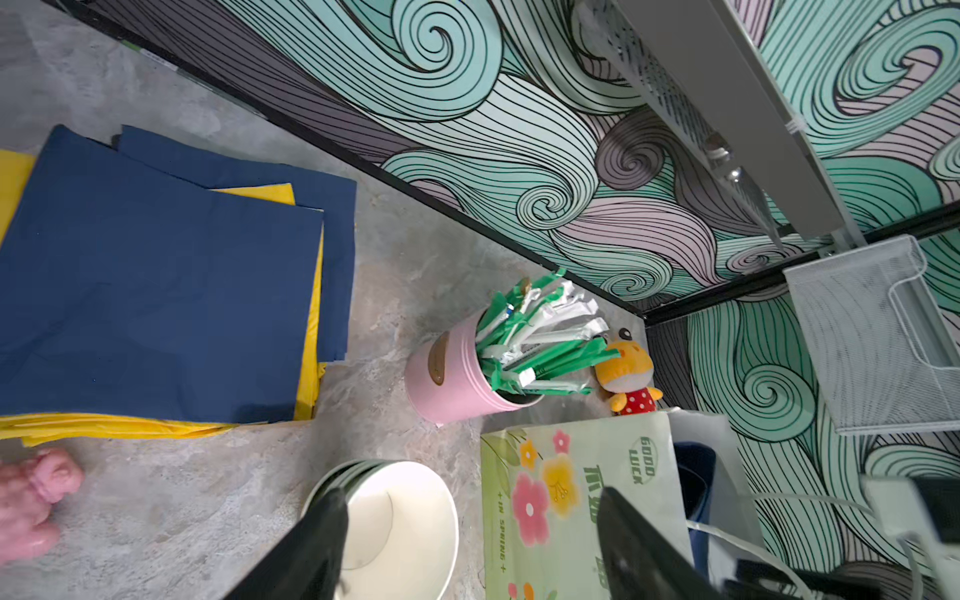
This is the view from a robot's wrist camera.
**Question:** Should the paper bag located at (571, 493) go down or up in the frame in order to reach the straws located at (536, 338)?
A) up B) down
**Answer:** A

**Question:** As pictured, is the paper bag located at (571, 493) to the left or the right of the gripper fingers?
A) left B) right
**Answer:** B

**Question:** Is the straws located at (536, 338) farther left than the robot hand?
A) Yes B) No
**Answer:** B

